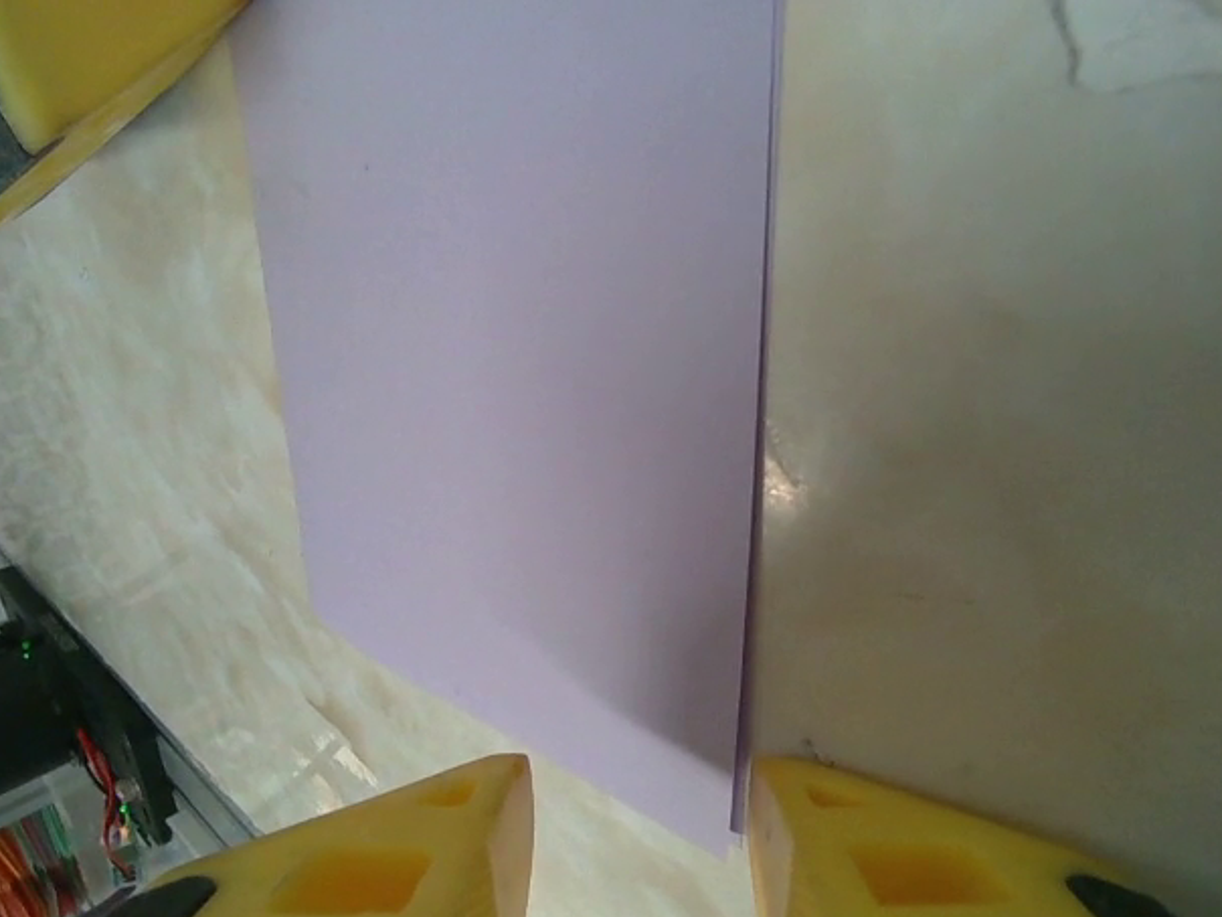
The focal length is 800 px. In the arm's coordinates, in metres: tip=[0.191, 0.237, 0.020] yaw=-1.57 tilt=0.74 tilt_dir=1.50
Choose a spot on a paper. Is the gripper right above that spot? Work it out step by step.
Paper: at (527, 345)
Where the gripper would land: (702, 746)
Error right in the image ≈ -0.029 m
Error up in the image ≈ 0.047 m
Image right, in the arm's axes = (cos(yaw), sin(yaw)) = (cos(-1.57), sin(-1.57)) = (0.001, -1.000)
Image up, in the arm's axes = (-sin(yaw), cos(yaw)) = (1.000, 0.001)
Move = error right × image right + error up × image up = -0.029 × (0.001, -1.000) + 0.047 × (1.000, 0.001) = (0.047, 0.029) m
New position = tip + move = (0.191, 0.237) + (0.047, 0.029) = (0.238, 0.266) m
Length of the move = √(0.047² + 0.029²) = 0.055 m
Lined up (within 0.02 m)? 0.055 ≥ 0.02, so no
